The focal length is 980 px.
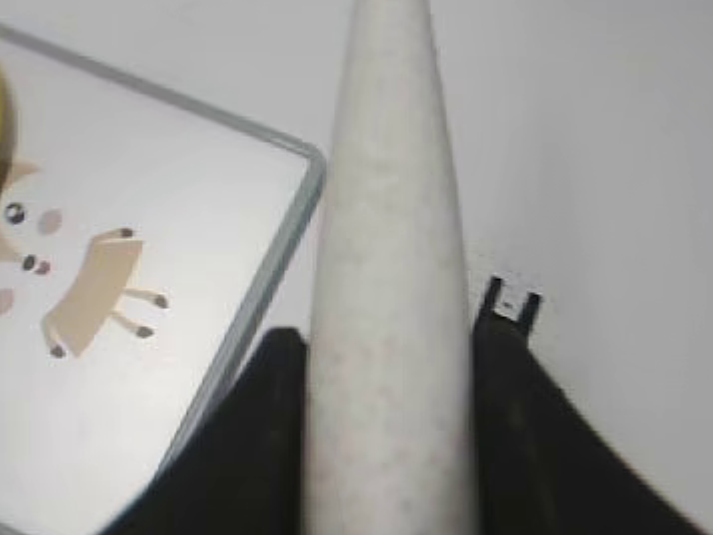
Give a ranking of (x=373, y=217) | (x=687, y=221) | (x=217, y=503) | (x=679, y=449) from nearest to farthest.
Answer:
(x=217, y=503) < (x=373, y=217) < (x=679, y=449) < (x=687, y=221)

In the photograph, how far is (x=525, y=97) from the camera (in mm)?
503

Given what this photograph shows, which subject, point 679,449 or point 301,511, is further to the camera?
point 679,449

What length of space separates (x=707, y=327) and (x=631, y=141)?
3.98 inches

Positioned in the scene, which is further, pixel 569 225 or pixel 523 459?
pixel 569 225

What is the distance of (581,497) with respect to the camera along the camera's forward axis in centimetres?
8.3

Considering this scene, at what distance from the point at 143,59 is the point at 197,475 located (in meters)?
0.452

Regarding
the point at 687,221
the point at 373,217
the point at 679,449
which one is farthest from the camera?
the point at 687,221

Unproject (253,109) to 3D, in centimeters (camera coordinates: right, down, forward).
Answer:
(-5.3, -8.1, 50.2)

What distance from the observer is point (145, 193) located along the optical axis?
0.482m

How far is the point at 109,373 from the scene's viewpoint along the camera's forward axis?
17.93 inches

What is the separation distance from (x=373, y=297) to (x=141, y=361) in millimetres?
367

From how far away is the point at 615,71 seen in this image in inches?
19.97

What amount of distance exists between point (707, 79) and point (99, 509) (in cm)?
36.4

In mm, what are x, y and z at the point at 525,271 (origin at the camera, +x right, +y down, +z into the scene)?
(82, 2, 475)

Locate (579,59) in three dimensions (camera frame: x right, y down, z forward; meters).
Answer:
(0.118, -0.110, 0.509)

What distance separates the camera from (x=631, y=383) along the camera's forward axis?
1.503 feet

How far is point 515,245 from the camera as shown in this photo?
47.9 centimetres

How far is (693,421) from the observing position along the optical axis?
1.485ft

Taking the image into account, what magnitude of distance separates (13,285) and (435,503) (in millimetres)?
409

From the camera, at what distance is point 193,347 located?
1.505 ft

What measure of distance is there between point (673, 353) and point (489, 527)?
0.387 m
